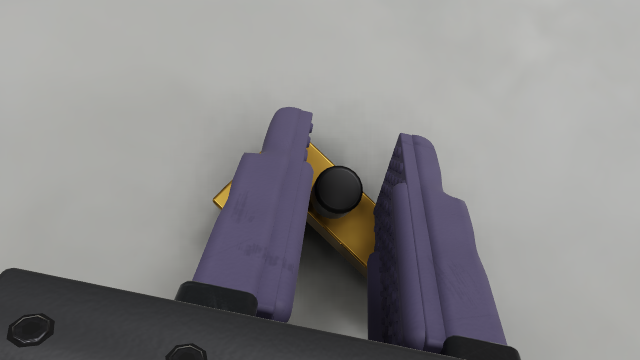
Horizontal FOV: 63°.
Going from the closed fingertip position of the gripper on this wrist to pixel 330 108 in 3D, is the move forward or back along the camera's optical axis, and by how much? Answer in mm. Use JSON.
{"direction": "forward", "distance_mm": 37}

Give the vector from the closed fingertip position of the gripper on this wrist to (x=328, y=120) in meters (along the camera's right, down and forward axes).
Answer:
(-0.004, -0.017, 0.036)

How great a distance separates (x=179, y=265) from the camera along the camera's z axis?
175 millimetres

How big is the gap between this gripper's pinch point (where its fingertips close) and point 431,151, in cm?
2.7

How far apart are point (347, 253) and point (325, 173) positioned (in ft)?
0.108

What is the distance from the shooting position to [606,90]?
202 mm

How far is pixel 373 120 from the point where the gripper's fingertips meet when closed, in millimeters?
43

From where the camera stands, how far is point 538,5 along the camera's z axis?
8.11 inches

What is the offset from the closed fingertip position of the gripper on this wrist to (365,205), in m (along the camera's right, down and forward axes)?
(0.007, 0.013, 0.011)

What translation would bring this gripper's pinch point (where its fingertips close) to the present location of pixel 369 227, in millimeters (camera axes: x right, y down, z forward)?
(8, 20, 10)

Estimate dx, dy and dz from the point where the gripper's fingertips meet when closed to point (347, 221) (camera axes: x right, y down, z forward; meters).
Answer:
(0.001, 0.018, 0.010)

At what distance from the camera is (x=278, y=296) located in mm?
85

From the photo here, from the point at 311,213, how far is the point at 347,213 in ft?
0.049

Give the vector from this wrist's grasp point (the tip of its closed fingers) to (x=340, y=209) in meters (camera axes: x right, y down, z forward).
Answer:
(-0.002, 0.013, -0.008)

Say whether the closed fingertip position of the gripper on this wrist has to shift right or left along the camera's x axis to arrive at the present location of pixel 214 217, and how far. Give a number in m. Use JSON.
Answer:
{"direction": "left", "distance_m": 0.044}

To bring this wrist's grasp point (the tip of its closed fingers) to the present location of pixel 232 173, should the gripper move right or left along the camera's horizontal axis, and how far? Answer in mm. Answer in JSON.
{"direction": "left", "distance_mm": 38}

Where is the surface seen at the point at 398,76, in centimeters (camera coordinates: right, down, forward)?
(3.0, -3.9, 19.5)

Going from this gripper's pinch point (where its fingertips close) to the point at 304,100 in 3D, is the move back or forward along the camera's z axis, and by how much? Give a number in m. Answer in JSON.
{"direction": "forward", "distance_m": 0.036}

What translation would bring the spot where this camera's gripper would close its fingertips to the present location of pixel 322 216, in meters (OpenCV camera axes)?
(-0.007, 0.017, 0.009)

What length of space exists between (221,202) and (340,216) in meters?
0.037
